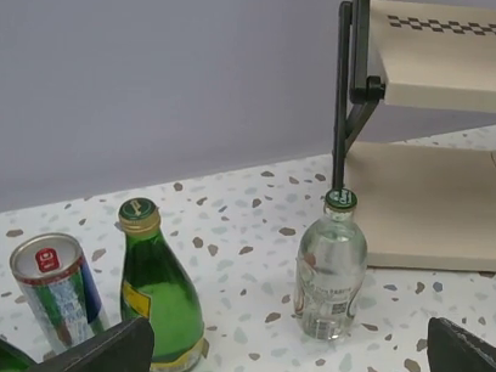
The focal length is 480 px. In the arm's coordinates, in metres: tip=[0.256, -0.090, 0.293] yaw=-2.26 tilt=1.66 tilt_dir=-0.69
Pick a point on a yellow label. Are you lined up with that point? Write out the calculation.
Yellow label: pixel (134, 299)
Spot straight below the gripper: below the picture
Gap right in the picture ≈ -0.121 m
Gap up in the picture ≈ 0.156 m
Picture right, in the arm's axes = (cos(yaw), sin(yaw)) = (cos(-2.26), sin(-2.26)) = (-0.636, -0.772)
Picture up, in the arm's axes = (-sin(yaw), cos(yaw)) = (0.772, -0.636)
Move = gap right × picture right + gap up × picture up = -0.121 × (-0.636, -0.772) + 0.156 × (0.772, -0.636) = (0.197, -0.006) m
New position = tip + move = (0.256, -0.090) + (0.197, -0.006) = (0.453, -0.096) m
Distance to move = √(0.197² + (-0.006)²) = 0.197 m
Lined up (within 0.02 m)? 0.197 ≥ 0.02, so no
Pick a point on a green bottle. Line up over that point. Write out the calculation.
Green bottle: pixel (156, 288)
Spot straight below the gripper: below the picture
Gap right in the picture ≈ -0.104 m
Gap up in the picture ≈ 0.161 m
Picture right, in the arm's axes = (cos(yaw), sin(yaw)) = (cos(-2.26), sin(-2.26)) = (-0.636, -0.772)
Picture up, in the arm's axes = (-sin(yaw), cos(yaw)) = (0.772, -0.636)
Move = gap right × picture right + gap up × picture up = -0.104 × (-0.636, -0.772) + 0.161 × (0.772, -0.636) = (0.190, -0.022) m
New position = tip + move = (0.256, -0.090) + (0.190, -0.022) = (0.446, -0.112) m
Distance to move = √(0.190² + (-0.022)²) = 0.191 m
Already lined up (within 0.02 m)? 0.191 ≥ 0.02, so no
